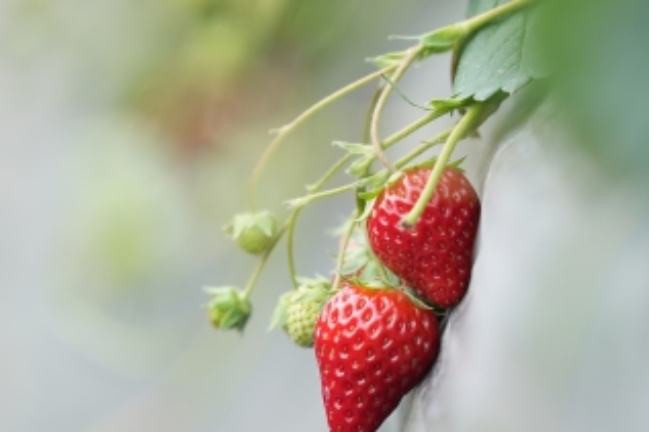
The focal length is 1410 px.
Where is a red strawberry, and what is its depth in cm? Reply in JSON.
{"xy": [371, 357], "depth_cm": 34.5}
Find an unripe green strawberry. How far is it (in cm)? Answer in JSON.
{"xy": [301, 310], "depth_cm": 37.4}
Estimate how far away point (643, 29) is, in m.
0.18
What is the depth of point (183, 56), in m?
0.48
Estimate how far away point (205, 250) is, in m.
0.51
